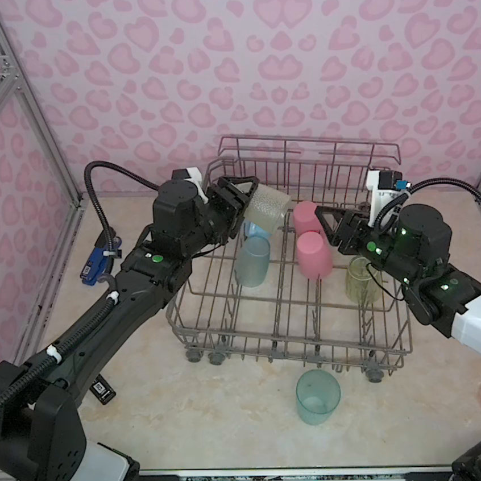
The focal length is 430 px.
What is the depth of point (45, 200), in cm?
113.0
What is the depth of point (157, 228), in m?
0.60
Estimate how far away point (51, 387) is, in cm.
42.6
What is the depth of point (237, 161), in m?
1.10
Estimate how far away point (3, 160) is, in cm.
94.7
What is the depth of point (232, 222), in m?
0.70
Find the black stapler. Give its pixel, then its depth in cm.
(102, 389), 84.3 cm
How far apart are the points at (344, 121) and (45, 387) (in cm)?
90.7
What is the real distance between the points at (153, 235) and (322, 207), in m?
0.29
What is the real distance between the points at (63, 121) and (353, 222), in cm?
81.0
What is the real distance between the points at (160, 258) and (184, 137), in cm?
60.0
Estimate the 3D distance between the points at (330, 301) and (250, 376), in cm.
25.6
